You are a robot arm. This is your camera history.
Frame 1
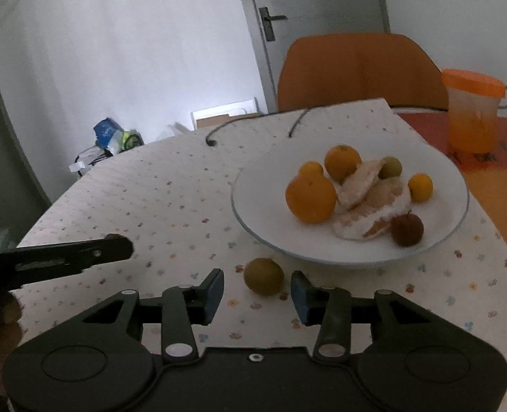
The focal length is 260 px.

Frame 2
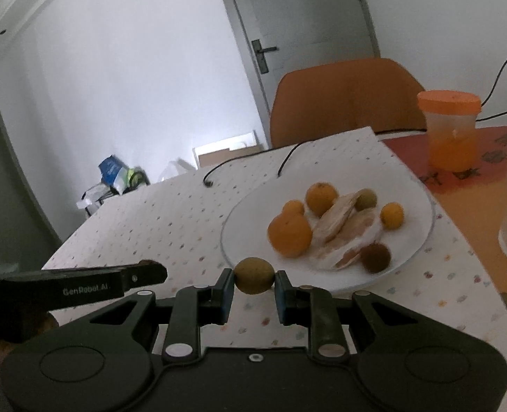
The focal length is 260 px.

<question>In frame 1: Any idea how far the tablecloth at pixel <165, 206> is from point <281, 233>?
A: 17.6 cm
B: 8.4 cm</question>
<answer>A</answer>
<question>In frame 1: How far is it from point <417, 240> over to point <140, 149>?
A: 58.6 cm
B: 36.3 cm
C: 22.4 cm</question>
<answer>A</answer>
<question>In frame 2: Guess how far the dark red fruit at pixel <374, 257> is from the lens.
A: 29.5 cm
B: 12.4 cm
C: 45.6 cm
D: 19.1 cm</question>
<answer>D</answer>
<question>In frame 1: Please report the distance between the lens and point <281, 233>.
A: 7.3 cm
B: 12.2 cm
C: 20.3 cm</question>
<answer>C</answer>
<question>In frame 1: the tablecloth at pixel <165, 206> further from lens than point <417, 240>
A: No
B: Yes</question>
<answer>B</answer>
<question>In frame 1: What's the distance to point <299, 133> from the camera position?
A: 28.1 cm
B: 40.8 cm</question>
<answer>B</answer>
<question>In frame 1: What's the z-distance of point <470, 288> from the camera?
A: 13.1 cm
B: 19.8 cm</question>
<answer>A</answer>
